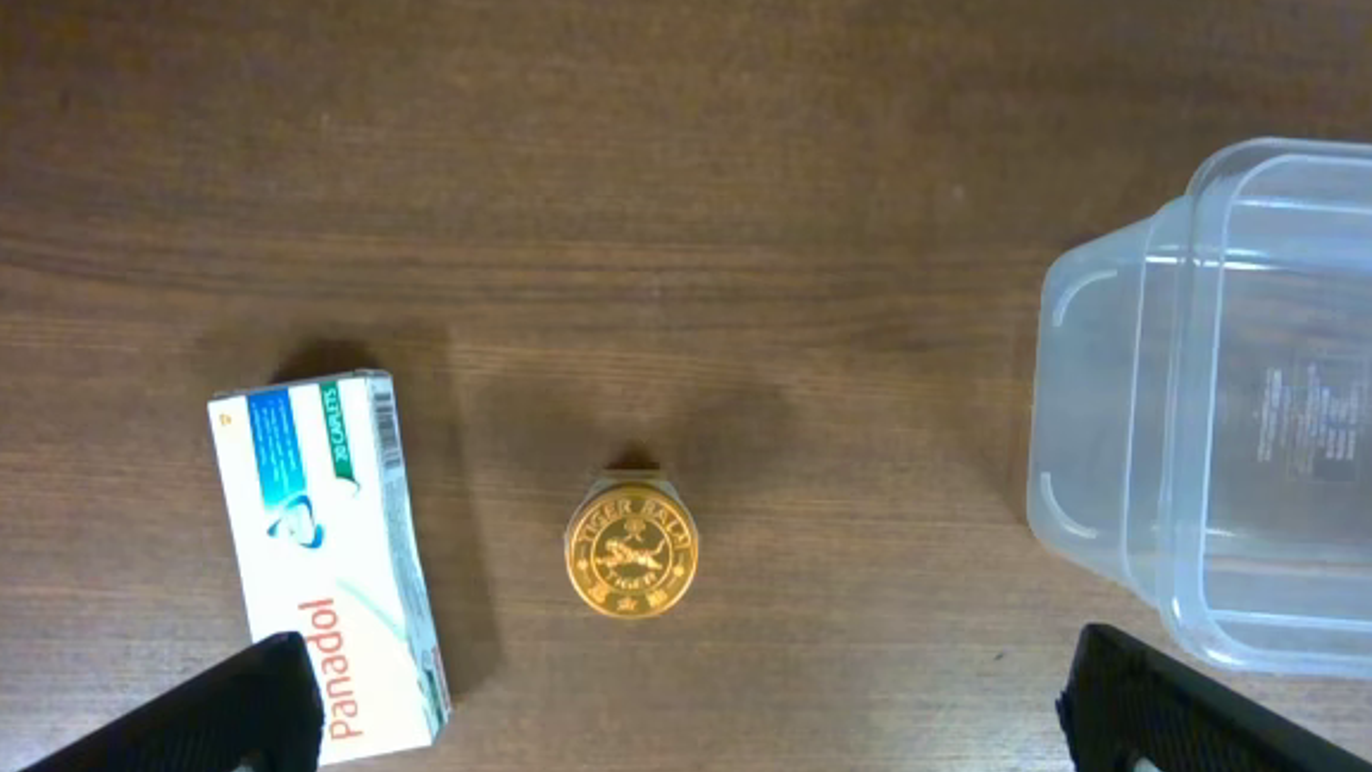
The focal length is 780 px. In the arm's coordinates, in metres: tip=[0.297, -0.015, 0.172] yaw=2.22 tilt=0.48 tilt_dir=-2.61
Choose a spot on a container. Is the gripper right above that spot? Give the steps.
Container: at (1246, 480)
Going straight down, the gripper lands at: (671, 519)
Gap right in the picture: about 0.222 m
Gap up in the picture: about 0.006 m
Picture right, in the arm's axes = (cos(yaw), sin(yaw)) = (cos(2.22), sin(2.22)) = (-0.605, 0.797)
Picture up, in the arm's axes = (-sin(yaw), cos(yaw)) = (-0.797, -0.605)
Move = gap right * picture right + gap up * picture up = 0.222 * (-0.605, 0.797) + 0.006 * (-0.797, -0.605) = (-0.139, 0.173) m
New position = tip + move = (0.297, -0.015) + (-0.139, 0.173) = (0.158, 0.158) m
Length of the move = sqrt((-0.139)^2 + 0.173^2) = 0.222 m
Lined up (within 0.02 m)? 0.222 >= 0.02, so no
